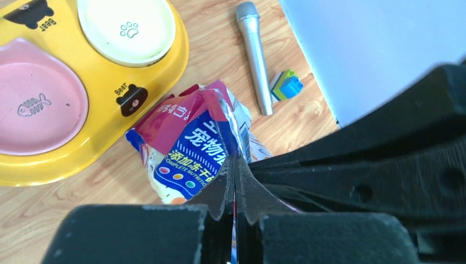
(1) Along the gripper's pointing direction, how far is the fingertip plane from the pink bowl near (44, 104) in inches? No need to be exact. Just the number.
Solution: 6
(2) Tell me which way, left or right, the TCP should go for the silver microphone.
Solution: right
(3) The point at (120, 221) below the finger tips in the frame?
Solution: yes
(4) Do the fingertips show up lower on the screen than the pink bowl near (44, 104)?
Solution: yes
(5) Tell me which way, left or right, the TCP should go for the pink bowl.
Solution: left
